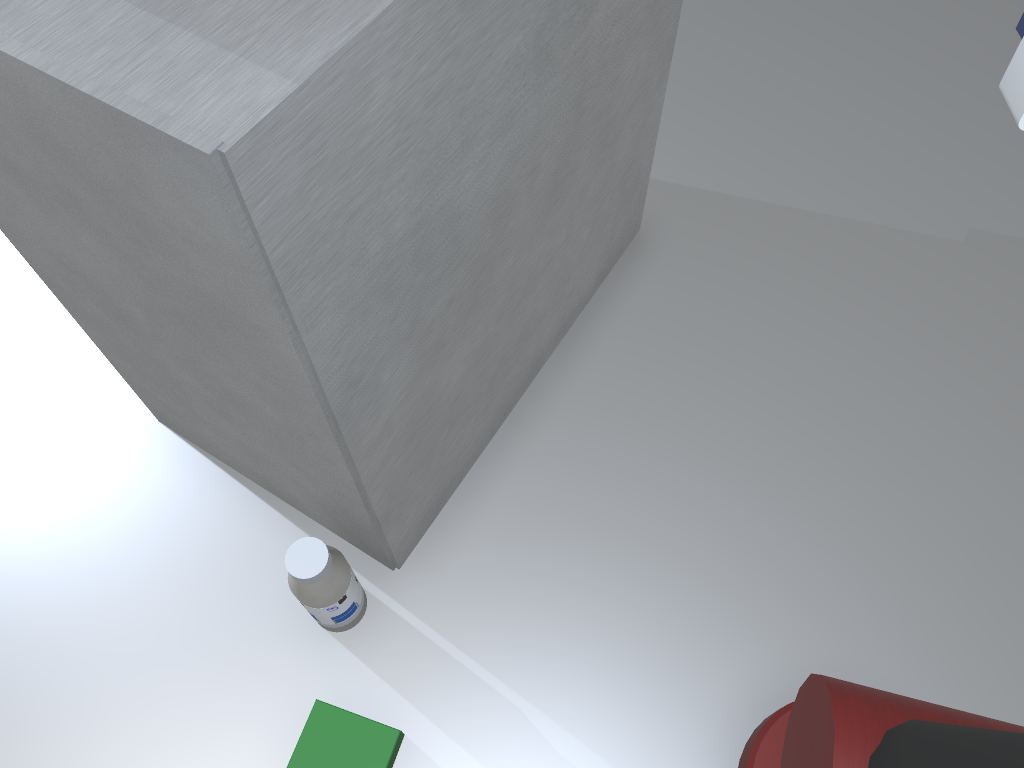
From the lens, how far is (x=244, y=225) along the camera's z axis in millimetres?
309

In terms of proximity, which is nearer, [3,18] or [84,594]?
[3,18]

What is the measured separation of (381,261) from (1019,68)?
353 millimetres

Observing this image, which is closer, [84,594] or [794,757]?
[794,757]

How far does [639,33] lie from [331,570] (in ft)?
1.451

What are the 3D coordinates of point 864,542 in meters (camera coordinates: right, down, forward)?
(0.298, 0.134, 0.683)

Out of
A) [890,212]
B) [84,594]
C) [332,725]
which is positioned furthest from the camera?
[890,212]

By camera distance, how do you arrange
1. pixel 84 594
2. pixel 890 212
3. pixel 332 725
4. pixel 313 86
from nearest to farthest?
pixel 313 86, pixel 332 725, pixel 84 594, pixel 890 212

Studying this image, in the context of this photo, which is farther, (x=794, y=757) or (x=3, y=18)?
(x=794, y=757)

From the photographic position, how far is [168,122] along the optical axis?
0.933 feet

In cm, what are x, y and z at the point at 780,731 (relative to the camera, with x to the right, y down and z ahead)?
(19.2, 24.8, 57.6)

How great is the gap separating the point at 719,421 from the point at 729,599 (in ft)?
0.541

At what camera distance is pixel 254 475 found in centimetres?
69.0

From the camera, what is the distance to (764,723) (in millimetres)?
586

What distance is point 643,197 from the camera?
2.660ft

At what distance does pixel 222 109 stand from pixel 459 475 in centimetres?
45.3

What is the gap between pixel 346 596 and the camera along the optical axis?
1.961 ft

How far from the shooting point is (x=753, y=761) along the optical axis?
567mm

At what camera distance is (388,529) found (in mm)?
605

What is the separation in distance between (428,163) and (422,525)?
0.356m

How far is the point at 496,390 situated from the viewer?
680 mm

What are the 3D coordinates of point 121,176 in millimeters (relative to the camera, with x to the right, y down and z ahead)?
(-162, -86, 336)

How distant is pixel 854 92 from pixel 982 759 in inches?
32.92
